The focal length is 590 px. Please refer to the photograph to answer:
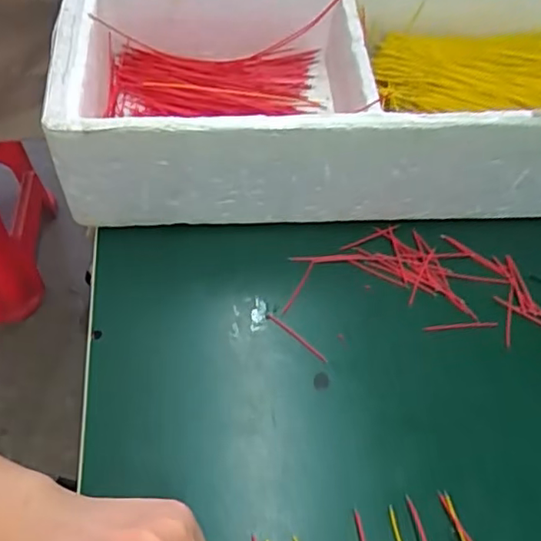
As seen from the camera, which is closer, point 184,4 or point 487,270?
point 487,270

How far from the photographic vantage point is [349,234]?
1.309ft

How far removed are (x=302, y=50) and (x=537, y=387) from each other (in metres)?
0.290

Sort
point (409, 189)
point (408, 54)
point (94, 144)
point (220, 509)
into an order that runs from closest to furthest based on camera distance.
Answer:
1. point (220, 509)
2. point (94, 144)
3. point (409, 189)
4. point (408, 54)

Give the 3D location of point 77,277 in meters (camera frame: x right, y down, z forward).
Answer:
(-0.431, 0.017, 1.305)

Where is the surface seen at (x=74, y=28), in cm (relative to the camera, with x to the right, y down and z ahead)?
(-12.4, -14.9, 38.8)

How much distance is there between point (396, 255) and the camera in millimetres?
388

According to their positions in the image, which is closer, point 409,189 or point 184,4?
point 409,189

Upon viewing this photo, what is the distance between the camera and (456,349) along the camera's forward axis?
0.347 metres

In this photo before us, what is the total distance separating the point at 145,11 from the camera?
1.445 feet

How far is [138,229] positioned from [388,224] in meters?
0.165

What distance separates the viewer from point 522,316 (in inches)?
14.31

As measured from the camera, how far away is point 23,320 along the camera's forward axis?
1236 millimetres

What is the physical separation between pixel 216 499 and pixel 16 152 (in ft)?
4.039

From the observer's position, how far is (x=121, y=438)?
1.004ft

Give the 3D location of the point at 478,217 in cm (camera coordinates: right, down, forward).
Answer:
(13.6, -3.3, 40.7)

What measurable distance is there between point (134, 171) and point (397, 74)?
19.8 cm

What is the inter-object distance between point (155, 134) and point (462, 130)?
0.170m

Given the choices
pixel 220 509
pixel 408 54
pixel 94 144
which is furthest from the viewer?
pixel 408 54

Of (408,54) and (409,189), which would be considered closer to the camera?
(409,189)

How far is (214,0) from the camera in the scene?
442 mm

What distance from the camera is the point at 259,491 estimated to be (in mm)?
286

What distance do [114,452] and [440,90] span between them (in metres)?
0.319
